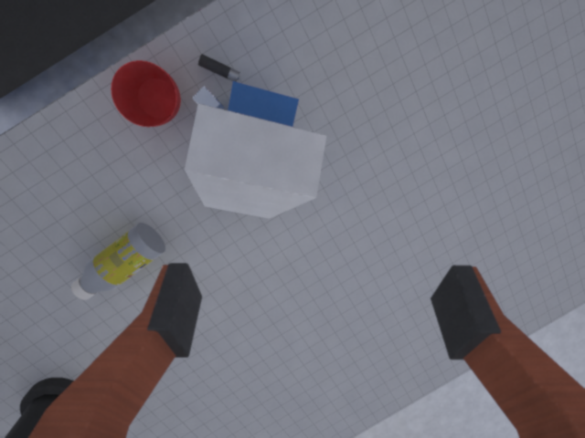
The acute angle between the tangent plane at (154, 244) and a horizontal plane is 89°.
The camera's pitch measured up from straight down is 18°.
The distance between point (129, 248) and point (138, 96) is 192 millimetres.
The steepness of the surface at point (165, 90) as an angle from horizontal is 0°.
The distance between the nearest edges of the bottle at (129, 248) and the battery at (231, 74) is 217 millimetres.
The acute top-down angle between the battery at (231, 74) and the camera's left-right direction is 23°.
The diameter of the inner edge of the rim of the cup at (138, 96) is 66 millimetres.
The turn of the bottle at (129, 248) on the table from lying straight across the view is 36°.
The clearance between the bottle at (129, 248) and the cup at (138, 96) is 129 millimetres.
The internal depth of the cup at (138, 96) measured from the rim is 56 millimetres.
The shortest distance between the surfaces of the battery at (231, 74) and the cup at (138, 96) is 37 millimetres.
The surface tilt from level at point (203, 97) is 0°.
